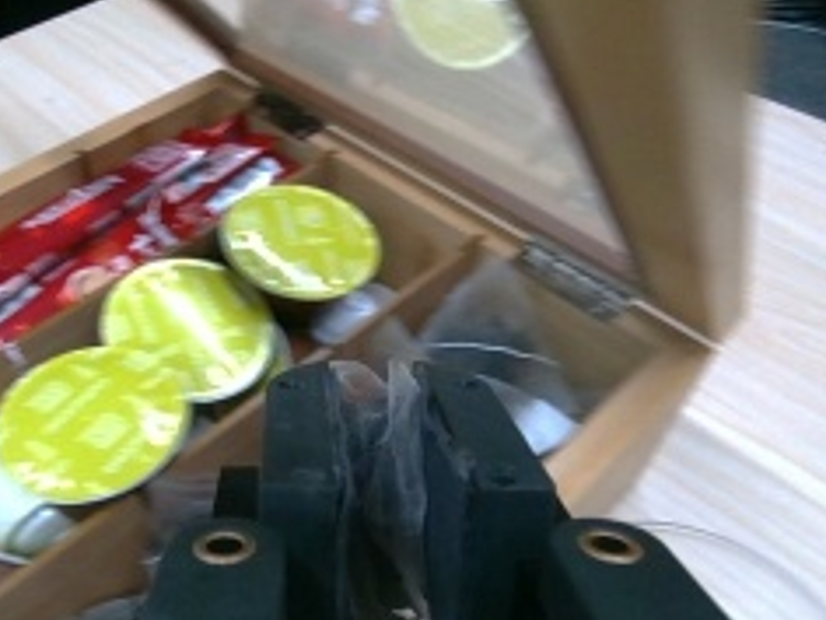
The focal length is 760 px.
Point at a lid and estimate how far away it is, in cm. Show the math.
Pixel: (89, 418)
Opposite edges: (5, 467), (177, 381)
Apparent span = √((177 - 5)² + (467 - 381)²) = 192 px
True span ≈ 5.0 cm
Distance = focal length · true span / apparent span = 760 · 5.0 / 192 = 19.8 cm
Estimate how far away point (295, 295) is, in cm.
24.3
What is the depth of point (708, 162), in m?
0.117
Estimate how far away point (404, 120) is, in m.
0.249
